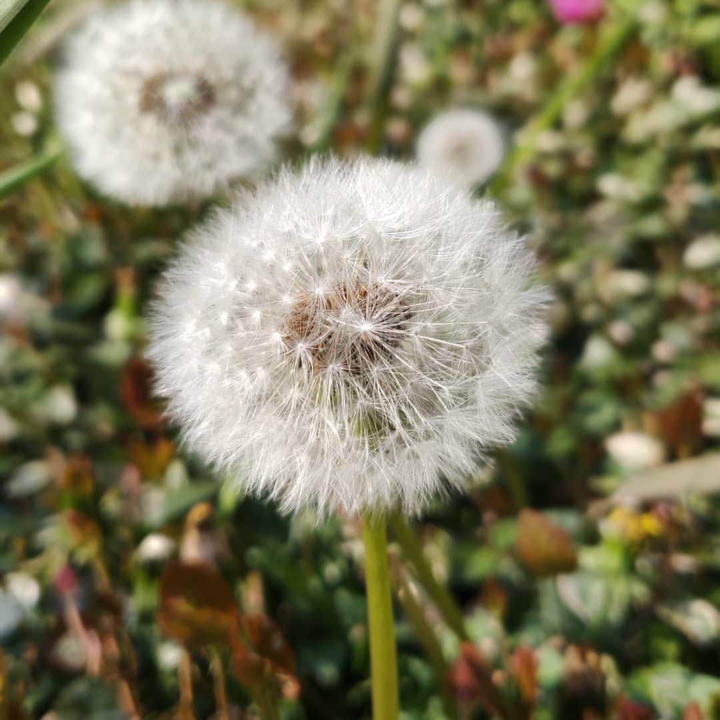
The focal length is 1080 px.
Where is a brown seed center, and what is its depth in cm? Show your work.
Position in the image: (345, 327)
Endpoints: (283, 341), (410, 312)
Apparent size = √((410 − 283)² + (341 − 312)²) = 130 px
True size ≈ 1.7 cm
Depth = focal length × true size ÷ apparent size = 1080 × 1.7 ÷ 130 = 14.1 cm
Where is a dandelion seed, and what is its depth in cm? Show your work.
Position in the image: (351, 340)
Endpoints: (158, 366), (543, 305)
Apparent size = √((543 − 158)² + (366 − 305)²) = 390 px
True size ≈ 5.2 cm
Depth = focal length × true size ÷ apparent size = 1080 × 5.2 ÷ 390 = 14.4 cm
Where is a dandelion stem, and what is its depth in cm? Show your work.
Position in the image: (565, 96)
Endpoints: (491, 188), (631, 18)
Apparent size = √((631 − 491)² + (188 − 18)²) = 220 px
True size ≈ 4.6 cm
Depth = focal length × true size ÷ apparent size = 1080 × 4.6 ÷ 220 = 22.6 cm
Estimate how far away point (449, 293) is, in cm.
14.4
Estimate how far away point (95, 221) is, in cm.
24.9
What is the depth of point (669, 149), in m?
0.24
